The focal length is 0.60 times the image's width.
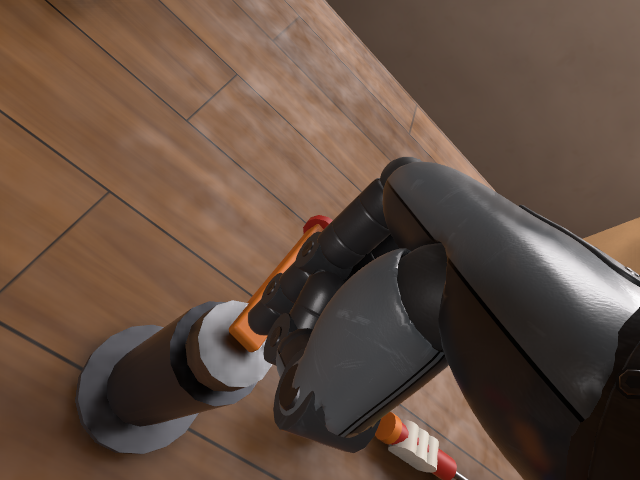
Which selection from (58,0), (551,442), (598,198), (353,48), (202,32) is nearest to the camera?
(551,442)

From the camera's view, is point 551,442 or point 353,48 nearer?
point 551,442

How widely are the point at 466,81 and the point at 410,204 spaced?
210.6cm

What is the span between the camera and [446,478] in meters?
0.436

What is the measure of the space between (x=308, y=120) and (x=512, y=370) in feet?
1.827

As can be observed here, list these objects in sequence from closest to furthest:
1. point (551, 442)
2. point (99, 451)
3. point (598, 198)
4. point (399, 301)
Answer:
point (551, 442) < point (399, 301) < point (99, 451) < point (598, 198)

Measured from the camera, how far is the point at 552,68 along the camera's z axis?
1795 mm

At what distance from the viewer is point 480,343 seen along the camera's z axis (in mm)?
67

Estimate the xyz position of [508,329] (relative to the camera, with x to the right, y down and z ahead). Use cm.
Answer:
(3.0, 1.4, 6.3)

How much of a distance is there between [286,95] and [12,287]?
41.8 cm

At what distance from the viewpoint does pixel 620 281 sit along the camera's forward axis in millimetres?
67

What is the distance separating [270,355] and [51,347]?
215 mm

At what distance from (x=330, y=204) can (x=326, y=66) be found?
11.59 inches

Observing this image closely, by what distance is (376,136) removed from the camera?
27.34 inches

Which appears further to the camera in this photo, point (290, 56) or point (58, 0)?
point (290, 56)

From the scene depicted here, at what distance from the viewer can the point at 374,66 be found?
0.814 metres

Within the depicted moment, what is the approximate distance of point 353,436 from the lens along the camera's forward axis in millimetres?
103

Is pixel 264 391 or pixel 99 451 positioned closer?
pixel 99 451

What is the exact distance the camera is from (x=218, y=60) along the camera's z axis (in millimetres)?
505

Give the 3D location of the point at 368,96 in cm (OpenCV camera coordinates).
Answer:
(9.1, -26.9, 73.9)

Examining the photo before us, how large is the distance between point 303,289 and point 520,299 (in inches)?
3.46

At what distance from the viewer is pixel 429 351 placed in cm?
8.5

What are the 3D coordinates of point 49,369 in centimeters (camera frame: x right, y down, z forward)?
(-18.1, 8.7, 26.4)
